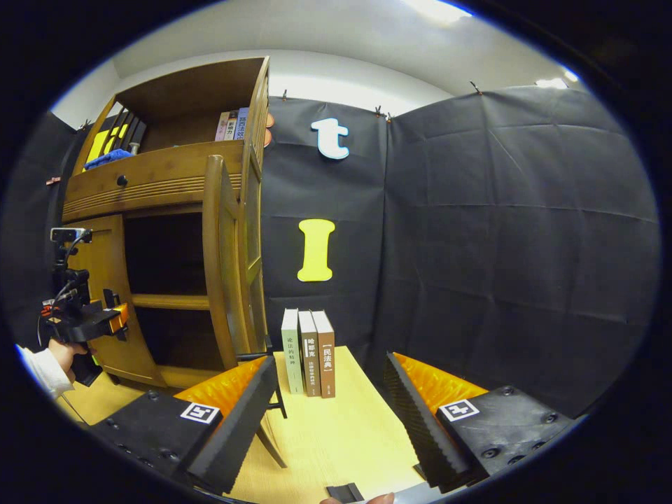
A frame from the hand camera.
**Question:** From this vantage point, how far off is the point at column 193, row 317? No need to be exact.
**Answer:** 720 millimeters

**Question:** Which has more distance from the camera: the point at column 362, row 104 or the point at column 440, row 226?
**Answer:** The point at column 362, row 104

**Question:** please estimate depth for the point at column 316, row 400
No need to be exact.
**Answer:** 536 millimeters

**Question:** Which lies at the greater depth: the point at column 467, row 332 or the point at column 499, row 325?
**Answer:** The point at column 467, row 332

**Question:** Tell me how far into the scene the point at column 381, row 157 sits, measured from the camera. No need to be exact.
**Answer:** 1143 millimeters

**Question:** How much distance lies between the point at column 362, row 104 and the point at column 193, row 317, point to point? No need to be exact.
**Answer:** 1549 millimeters

